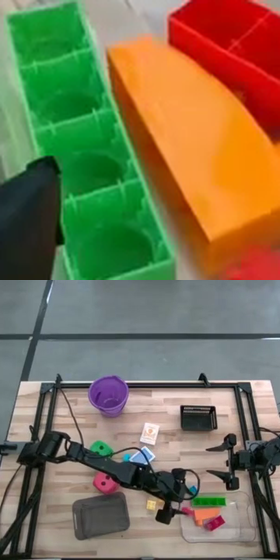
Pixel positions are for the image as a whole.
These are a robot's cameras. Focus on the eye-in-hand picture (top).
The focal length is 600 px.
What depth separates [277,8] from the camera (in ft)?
0.993

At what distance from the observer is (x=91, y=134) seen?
0.711ft

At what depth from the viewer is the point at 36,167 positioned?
10.5cm

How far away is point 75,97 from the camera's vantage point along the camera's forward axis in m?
0.232

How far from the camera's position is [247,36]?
0.770 ft

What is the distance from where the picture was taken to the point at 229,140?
21.4 cm

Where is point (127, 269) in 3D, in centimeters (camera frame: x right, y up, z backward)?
(-0.3, -3.9, -19.1)

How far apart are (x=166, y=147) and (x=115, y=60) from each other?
4.7cm

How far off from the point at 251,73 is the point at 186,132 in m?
0.034

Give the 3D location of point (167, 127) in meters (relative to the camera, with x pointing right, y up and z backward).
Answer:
(0.010, 0.005, -0.219)

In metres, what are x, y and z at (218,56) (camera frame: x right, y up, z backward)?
(0.030, 0.032, -0.229)

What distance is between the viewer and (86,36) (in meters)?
0.240

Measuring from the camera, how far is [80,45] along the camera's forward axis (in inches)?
9.63

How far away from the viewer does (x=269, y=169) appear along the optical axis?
0.206 metres
